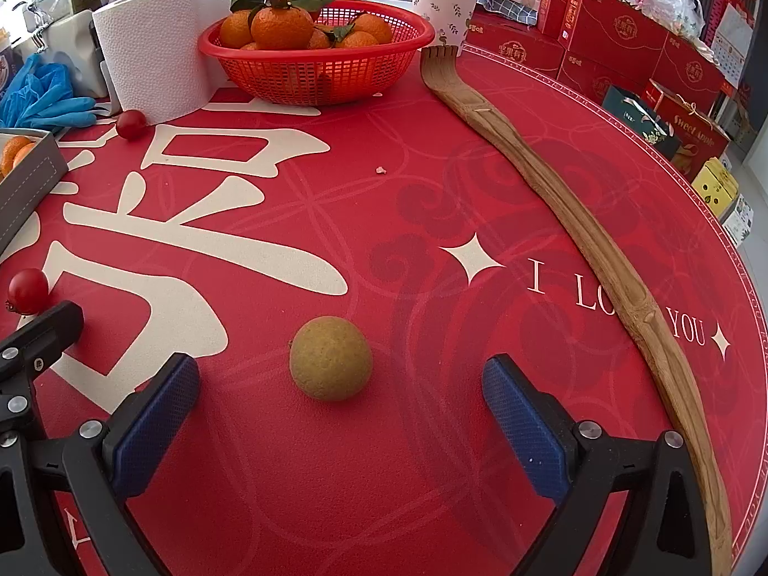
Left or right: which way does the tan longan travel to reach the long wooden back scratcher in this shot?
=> Right.
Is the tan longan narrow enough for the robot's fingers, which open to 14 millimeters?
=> No.
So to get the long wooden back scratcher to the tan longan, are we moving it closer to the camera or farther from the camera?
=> Closer.
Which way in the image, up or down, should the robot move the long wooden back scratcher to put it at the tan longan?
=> Down.
